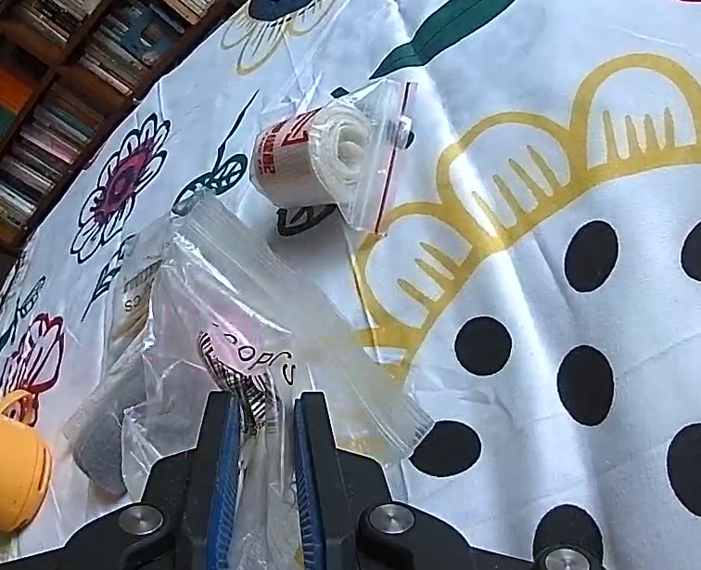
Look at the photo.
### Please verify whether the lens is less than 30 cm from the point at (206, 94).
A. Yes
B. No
B

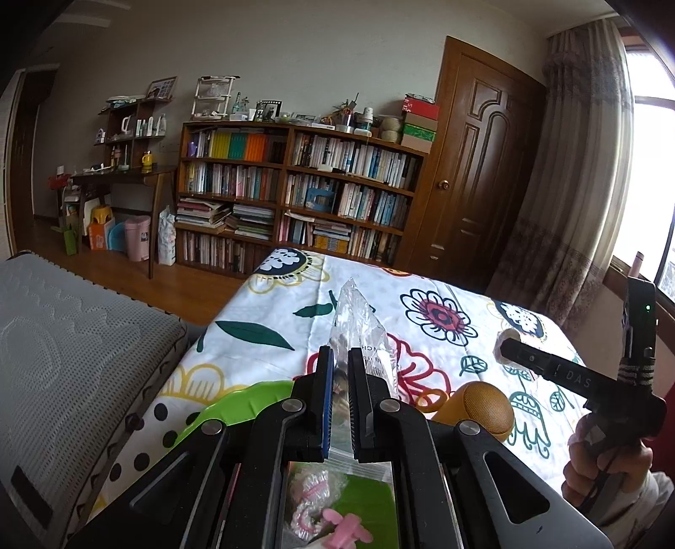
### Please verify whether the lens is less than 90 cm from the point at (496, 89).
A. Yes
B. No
B

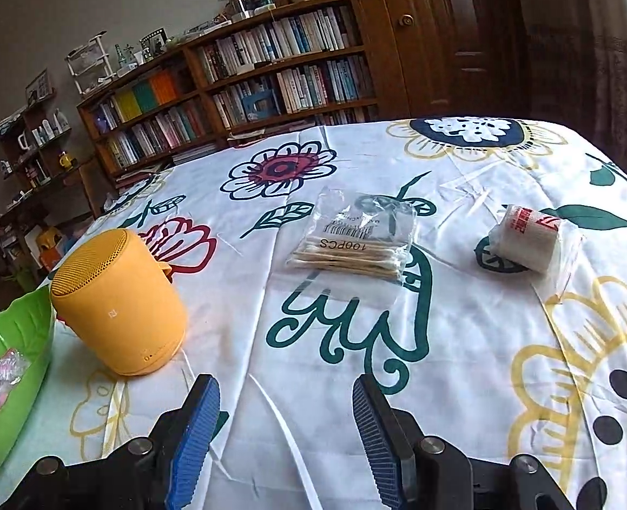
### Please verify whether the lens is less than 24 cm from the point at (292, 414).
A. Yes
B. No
A

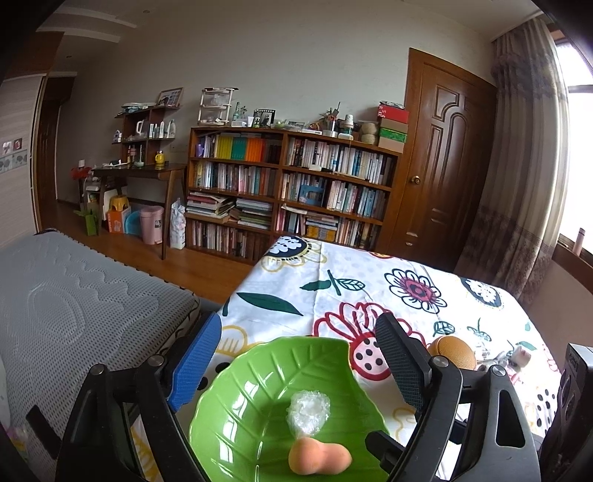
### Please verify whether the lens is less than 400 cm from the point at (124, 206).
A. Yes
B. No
A

